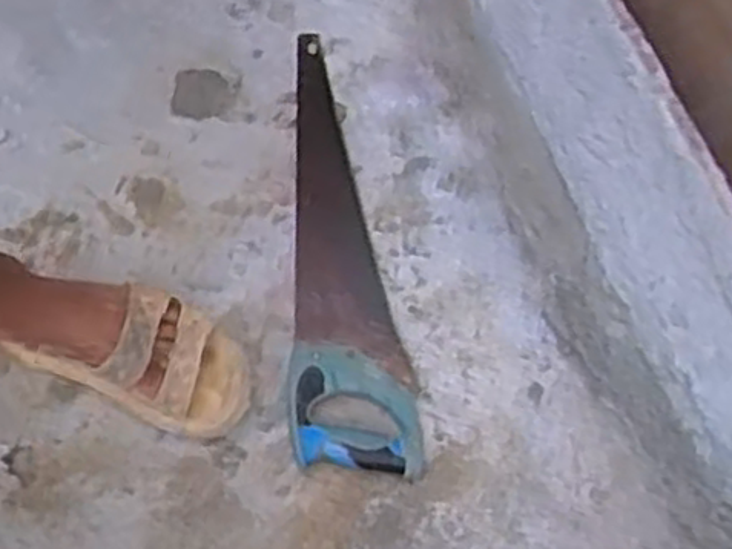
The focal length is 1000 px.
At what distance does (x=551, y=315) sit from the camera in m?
1.045

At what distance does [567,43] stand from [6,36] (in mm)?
693

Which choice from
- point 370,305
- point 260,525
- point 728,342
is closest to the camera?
point 728,342

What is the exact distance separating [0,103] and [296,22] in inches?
14.82

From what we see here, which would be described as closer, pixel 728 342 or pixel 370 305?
pixel 728 342

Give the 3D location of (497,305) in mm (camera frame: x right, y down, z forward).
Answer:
(142, 34, 1083)

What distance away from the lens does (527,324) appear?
3.505ft

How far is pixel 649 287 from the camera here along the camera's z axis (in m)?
0.900

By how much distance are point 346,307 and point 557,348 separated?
0.737 ft

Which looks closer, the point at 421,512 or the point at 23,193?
the point at 421,512

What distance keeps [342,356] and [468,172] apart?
262mm

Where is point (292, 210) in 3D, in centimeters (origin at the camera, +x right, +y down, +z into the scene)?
(-8.3, -7.2, 112.7)

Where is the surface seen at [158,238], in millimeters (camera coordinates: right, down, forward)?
(-230, -40, 1103)

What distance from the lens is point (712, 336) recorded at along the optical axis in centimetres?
84.3

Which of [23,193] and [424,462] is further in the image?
[23,193]

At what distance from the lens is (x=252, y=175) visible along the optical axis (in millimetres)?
1147

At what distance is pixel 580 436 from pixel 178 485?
1.336 feet

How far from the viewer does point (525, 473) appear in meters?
1.009

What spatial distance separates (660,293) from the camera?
34.94 inches

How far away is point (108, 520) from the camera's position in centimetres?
96.4

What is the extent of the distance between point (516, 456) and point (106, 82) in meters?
0.656

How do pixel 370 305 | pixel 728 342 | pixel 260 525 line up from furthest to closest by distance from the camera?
pixel 370 305 → pixel 260 525 → pixel 728 342

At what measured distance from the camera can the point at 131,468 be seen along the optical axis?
0.985 meters
